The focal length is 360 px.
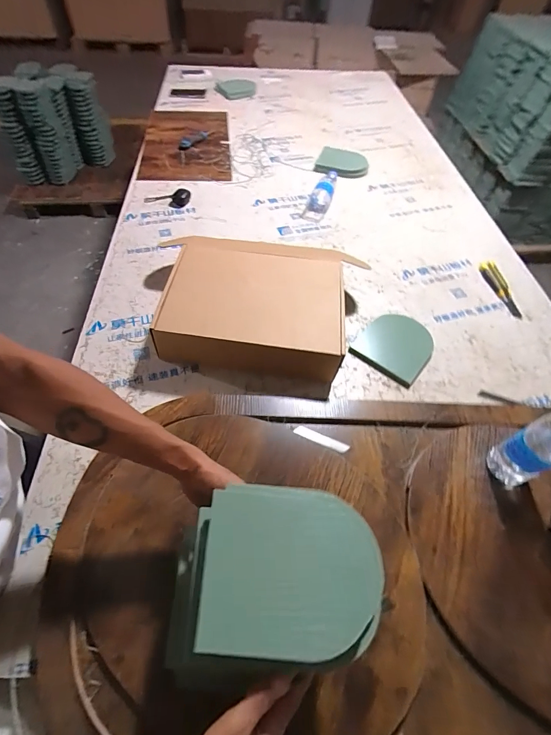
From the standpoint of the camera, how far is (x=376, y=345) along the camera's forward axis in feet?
2.78

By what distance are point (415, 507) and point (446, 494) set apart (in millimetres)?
63

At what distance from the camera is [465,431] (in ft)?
2.36

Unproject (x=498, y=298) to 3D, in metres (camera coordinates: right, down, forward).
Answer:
(0.571, -0.181, 0.988)

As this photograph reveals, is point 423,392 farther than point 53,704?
Yes

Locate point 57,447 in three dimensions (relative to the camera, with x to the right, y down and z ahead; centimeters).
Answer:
(-40.5, 14.7, 62.0)

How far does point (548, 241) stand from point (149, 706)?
287.1 cm

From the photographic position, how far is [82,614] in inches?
18.78

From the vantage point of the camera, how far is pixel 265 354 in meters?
0.71

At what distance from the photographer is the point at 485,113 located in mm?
2164

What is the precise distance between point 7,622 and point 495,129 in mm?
2864

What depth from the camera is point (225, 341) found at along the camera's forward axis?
2.253 feet

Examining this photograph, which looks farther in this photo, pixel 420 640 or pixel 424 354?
pixel 424 354

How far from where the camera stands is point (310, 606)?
35.8 cm

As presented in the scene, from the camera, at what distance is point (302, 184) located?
1261 millimetres

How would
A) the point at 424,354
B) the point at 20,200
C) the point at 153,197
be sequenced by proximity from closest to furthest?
the point at 424,354
the point at 153,197
the point at 20,200

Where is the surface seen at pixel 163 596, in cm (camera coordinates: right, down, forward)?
(-16.0, 32.0, 48.7)

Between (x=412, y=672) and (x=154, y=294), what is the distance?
84.7cm

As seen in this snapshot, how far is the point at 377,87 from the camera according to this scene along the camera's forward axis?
1735 millimetres

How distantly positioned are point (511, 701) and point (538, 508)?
28.4 cm

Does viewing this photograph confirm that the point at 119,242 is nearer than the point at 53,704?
No

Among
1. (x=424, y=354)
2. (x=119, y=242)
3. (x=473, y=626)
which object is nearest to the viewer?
(x=473, y=626)

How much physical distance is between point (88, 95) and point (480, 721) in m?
2.98
